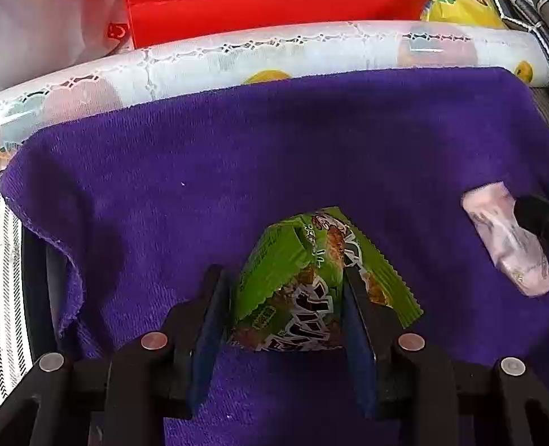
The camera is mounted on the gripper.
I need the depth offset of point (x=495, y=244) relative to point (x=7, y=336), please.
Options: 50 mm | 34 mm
34 mm
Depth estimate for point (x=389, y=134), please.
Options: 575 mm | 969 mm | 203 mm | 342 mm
203 mm
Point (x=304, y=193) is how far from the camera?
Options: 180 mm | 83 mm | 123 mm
180 mm
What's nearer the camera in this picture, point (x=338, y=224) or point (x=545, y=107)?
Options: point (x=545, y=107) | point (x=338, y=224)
point (x=338, y=224)
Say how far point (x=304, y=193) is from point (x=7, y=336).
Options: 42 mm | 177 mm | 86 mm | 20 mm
177 mm
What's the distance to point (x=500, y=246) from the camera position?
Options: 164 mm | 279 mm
164 mm
